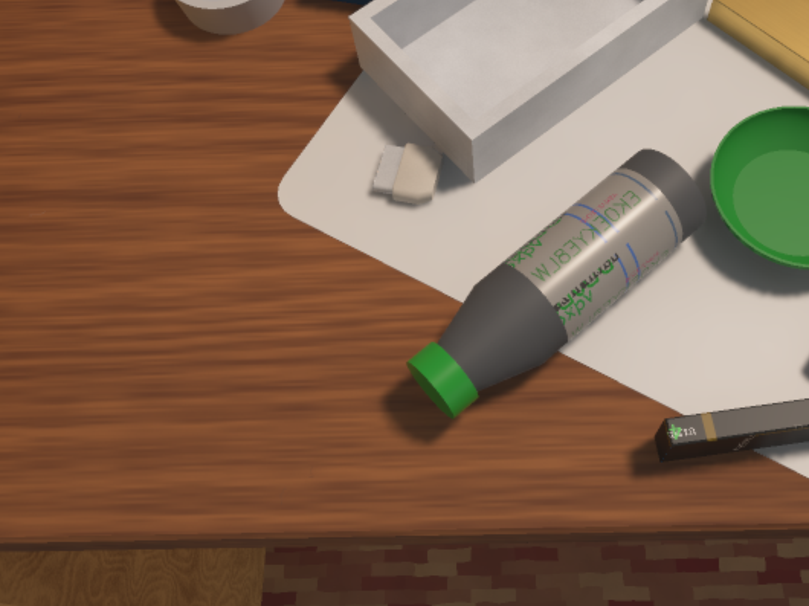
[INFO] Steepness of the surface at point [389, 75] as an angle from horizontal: 90 deg
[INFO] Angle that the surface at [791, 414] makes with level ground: 0 deg
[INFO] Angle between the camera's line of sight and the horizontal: 66 deg
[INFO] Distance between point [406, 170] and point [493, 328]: 10.6 centimeters
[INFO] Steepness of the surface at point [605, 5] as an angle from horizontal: 0 deg
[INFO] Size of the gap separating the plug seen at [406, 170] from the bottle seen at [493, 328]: 5.6 centimeters
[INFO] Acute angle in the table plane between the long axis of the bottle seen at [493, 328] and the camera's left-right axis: 40 deg
